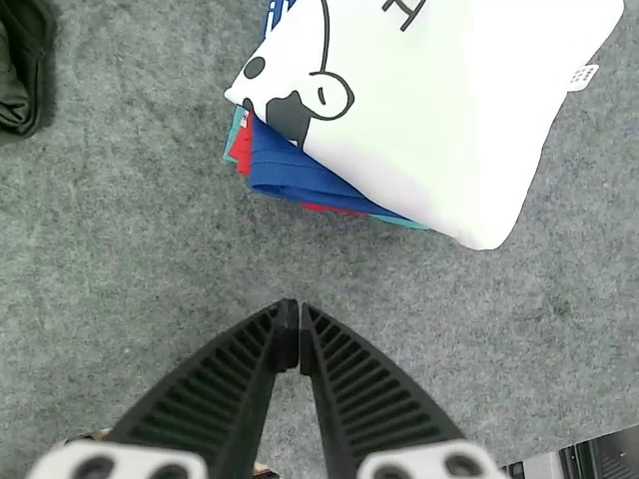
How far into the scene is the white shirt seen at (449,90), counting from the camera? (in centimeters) Around 21.2 centimeters.
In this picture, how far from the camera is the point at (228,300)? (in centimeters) Around 26.7 centimeters.
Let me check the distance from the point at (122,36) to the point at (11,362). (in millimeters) Around 188 millimeters.
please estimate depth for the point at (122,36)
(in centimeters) Around 24.5 centimeters.
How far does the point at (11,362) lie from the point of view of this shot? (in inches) Around 9.7 inches.
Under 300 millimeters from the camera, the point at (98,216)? Yes.
